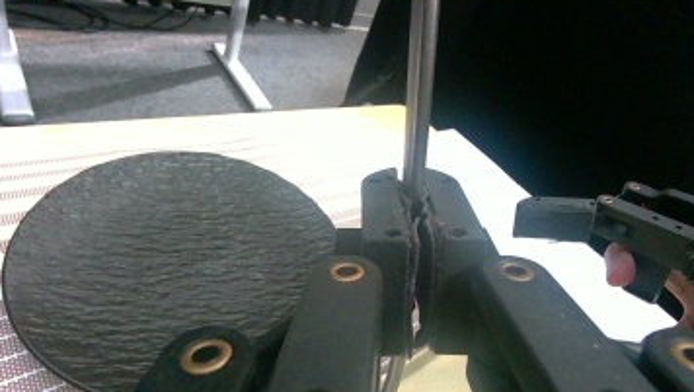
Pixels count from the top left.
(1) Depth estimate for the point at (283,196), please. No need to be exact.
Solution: The camera is 36 cm from the point at (283,196).
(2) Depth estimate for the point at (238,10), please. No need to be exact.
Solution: The camera is 164 cm from the point at (238,10).
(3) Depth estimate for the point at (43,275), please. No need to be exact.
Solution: The camera is 25 cm from the point at (43,275).
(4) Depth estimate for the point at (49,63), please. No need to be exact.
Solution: The camera is 144 cm from the point at (49,63).
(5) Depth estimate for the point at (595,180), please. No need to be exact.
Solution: The camera is 106 cm from the point at (595,180).
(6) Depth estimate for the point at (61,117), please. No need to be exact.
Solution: The camera is 128 cm from the point at (61,117).
